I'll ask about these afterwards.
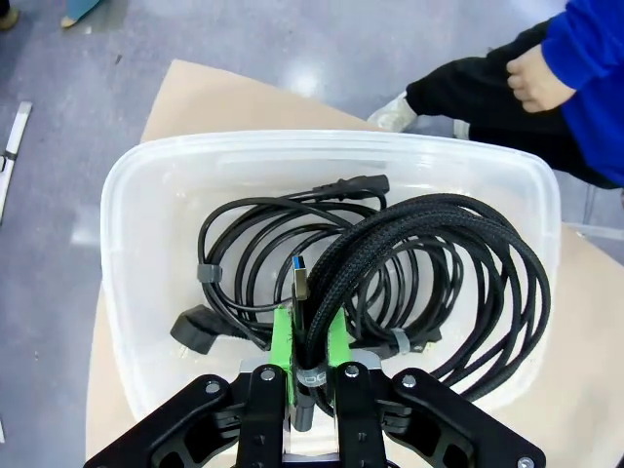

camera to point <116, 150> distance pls 108.1 cm
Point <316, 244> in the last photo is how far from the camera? 30.9 cm
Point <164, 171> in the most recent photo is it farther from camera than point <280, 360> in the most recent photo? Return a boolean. True
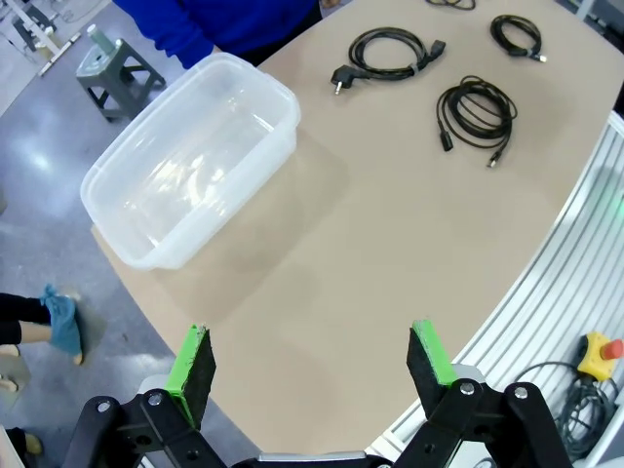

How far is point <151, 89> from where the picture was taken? 183.8 cm
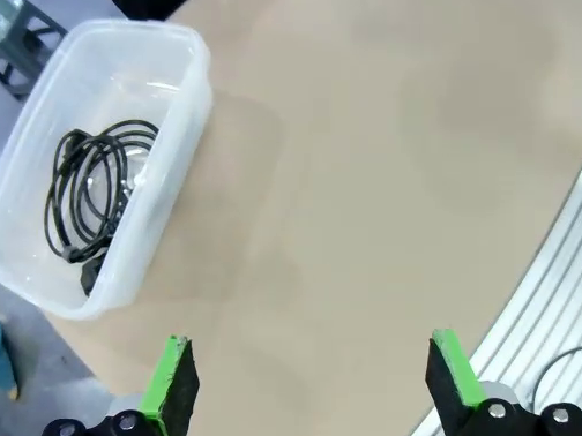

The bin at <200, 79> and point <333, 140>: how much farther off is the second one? 6.8 cm
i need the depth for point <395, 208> 46.5 cm
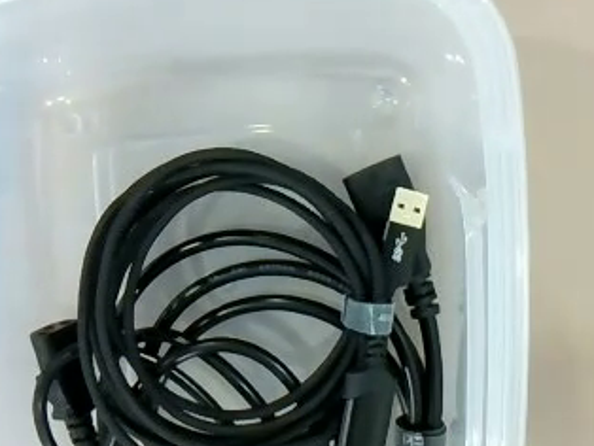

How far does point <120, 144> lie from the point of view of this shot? 28.6 cm
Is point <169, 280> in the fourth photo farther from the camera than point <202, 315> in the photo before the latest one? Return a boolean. False
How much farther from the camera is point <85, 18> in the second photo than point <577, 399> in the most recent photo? 199.0 cm
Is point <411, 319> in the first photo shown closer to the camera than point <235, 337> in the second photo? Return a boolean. True
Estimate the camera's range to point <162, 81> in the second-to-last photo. 52.7 cm
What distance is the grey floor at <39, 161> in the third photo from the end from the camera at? 184.3 cm
